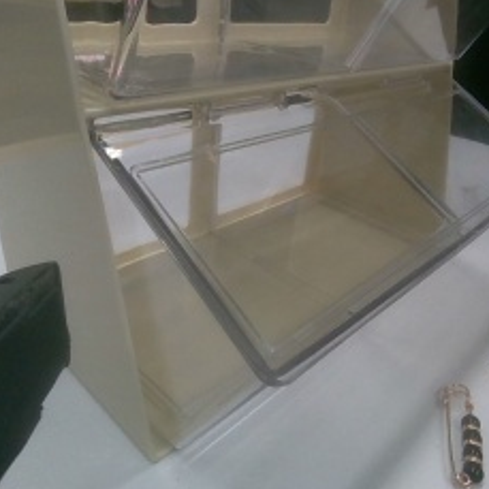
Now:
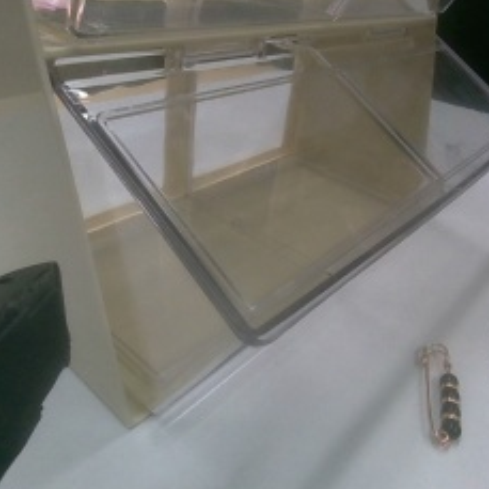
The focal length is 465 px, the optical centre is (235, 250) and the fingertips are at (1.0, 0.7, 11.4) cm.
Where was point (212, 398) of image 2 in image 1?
[233, 435]
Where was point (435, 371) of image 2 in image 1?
[456, 412]
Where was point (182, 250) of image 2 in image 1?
[204, 291]
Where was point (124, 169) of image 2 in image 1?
[151, 214]
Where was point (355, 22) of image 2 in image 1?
[372, 72]
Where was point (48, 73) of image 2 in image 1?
[87, 129]
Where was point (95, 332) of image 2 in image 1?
[122, 368]
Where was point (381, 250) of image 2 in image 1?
[402, 289]
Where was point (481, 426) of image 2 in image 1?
out of view
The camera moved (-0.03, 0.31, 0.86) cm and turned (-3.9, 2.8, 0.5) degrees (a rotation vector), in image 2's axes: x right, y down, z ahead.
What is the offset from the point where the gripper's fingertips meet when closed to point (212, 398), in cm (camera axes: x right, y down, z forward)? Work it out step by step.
In image 1: (233, 435)
Lens distortion: small
Without the rotation = (233, 435) rotated by (3.9, -2.8, -0.5) degrees = (212, 400)
Shift in y = 400 - 398 = 2 px, too small to triangulate
Depth ≈ 19.4 cm
Right of the camera = (x - centre x) · depth / focal length = (212 - 235) · 19.4 / 465 = -1.0 cm
Down from the camera = (y - centre y) · depth / focal length = (398 - 250) · 19.4 / 465 = 6.2 cm
Offset = (right, down, depth) - fingertips = (-1.0, 6.2, 19.4) - (1.0, 0.7, 11.4) = (-2.0, 5.5, 8.0) cm
Would the fingertips close on that exact spot? no
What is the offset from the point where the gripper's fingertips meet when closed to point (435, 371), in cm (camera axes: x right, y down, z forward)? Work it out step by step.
In image 1: (456, 412)
Lens distortion: small
Without the rotation = (456, 412) rotated by (3.9, -2.8, -0.5) degrees = (426, 373)
Shift in x = 426 - 435 = -9 px, too small to triangulate
Depth ≈ 21.8 cm
Right of the camera = (x - centre x) · depth / focal length = (435 - 235) · 21.8 / 465 = 9.4 cm
Down from the camera = (y - centre y) · depth / focal length = (371 - 250) · 21.8 / 465 = 5.7 cm
Offset = (right, down, depth) - fingertips = (9.4, 5.7, 21.8) - (1.0, 0.7, 11.4) = (8.4, 5.0, 10.4) cm
Would the fingertips close on that exact spot? no
